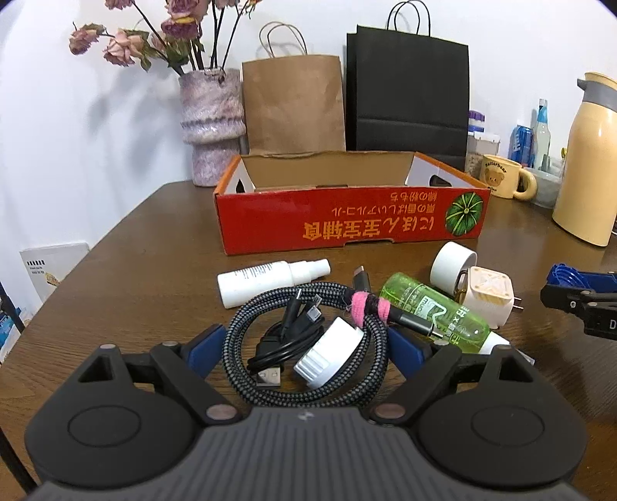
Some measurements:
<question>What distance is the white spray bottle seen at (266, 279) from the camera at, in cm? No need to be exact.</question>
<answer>Roughly 23 cm.</answer>
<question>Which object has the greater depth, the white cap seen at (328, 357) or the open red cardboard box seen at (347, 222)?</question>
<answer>Farther: the open red cardboard box</answer>
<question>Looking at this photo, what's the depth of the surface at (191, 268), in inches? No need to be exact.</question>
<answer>11 in from the camera.</answer>
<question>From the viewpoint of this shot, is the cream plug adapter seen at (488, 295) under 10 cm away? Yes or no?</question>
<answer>no</answer>
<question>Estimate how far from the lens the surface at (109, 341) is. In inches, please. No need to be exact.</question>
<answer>The surface at (109, 341) sits about 8 in away.</answer>
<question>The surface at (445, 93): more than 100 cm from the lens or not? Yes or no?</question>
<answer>no</answer>
